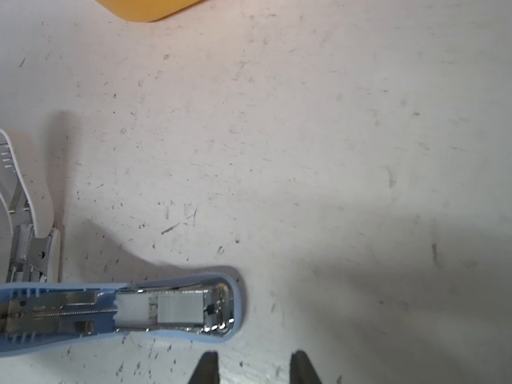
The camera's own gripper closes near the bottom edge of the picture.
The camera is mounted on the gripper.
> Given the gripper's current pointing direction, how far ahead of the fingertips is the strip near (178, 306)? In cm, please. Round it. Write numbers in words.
Four centimetres.
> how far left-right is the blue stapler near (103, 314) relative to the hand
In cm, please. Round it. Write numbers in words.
Left by seven centimetres.
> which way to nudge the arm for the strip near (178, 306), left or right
Left.
